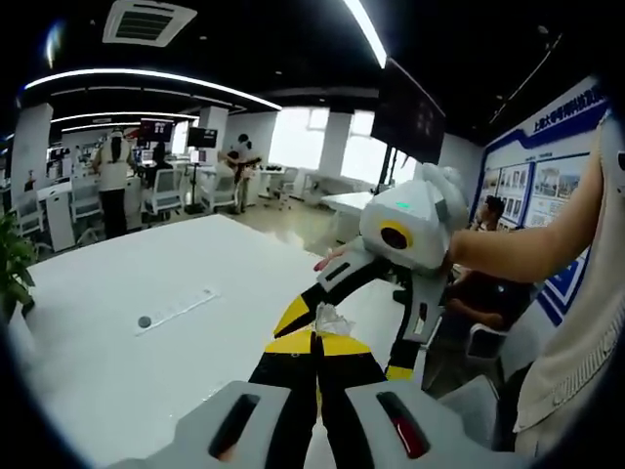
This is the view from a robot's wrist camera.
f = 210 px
the spot at pixel (x=362, y=145) depth value (cm) ... 456
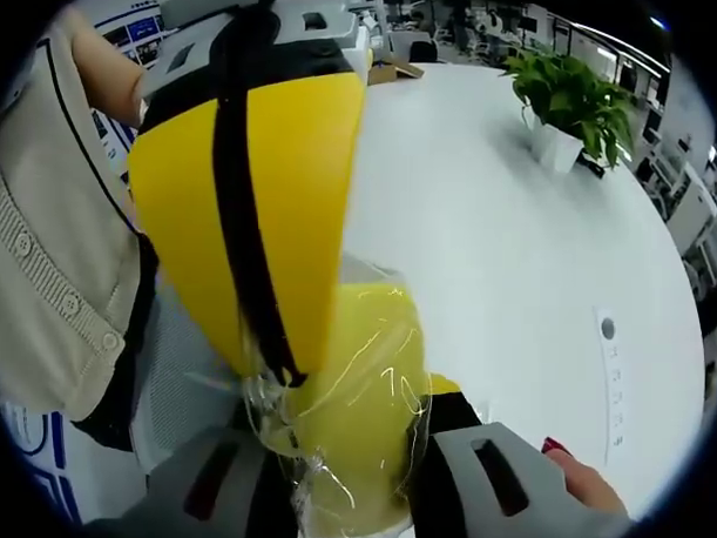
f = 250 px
the spot at pixel (x=479, y=99) depth value (cm) ... 73
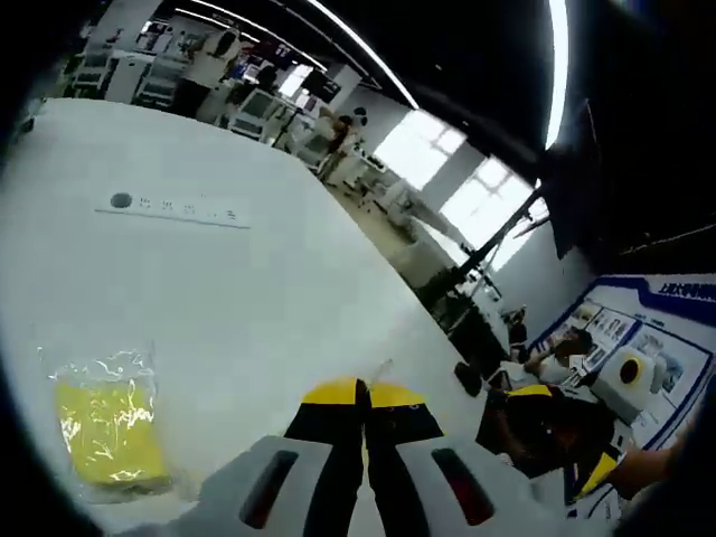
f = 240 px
the broad white table @ (x=224, y=280) depth value (cm) ... 28
